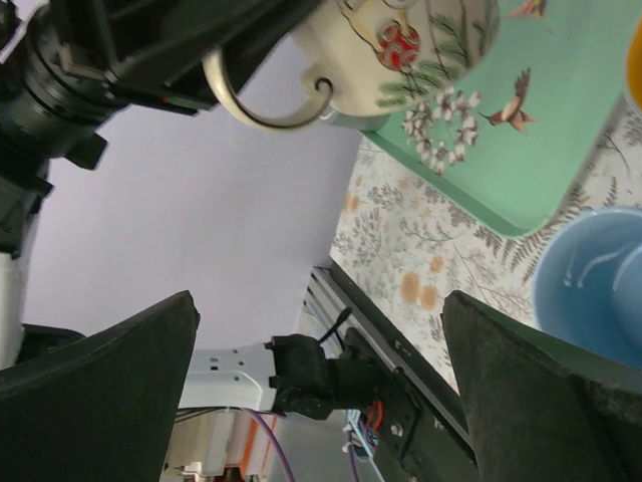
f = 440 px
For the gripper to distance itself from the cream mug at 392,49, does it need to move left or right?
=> left
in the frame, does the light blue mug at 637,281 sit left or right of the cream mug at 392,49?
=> right
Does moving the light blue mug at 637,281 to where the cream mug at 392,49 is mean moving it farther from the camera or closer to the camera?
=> closer
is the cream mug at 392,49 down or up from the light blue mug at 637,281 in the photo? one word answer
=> up
